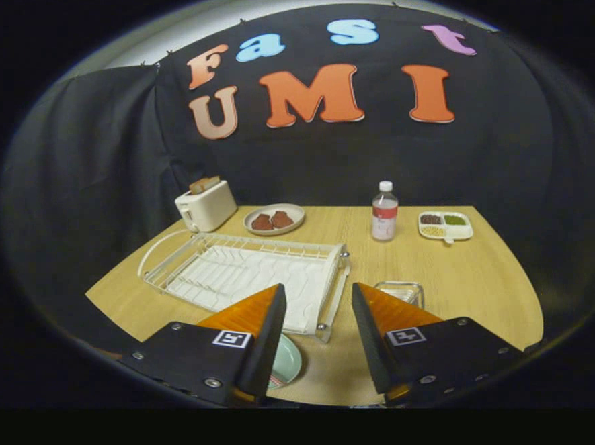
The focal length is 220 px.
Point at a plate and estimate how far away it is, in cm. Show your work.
Pixel: (294, 211)
Endpoints: (244, 225), (304, 214)
Span in pixels = sqrt((304 - 244)**2 + (225 - 214)**2) = 61 px
Real span ~ 20.7 cm
Distance from the camera = focal length * real span / span in pixels = 220 * 20.7 / 61 = 74.7 cm
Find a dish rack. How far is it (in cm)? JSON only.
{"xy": [222, 268], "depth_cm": 52.0}
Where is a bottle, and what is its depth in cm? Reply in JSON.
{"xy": [386, 202], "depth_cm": 50.1}
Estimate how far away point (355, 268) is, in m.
0.479
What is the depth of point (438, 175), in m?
0.687
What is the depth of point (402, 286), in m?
0.376
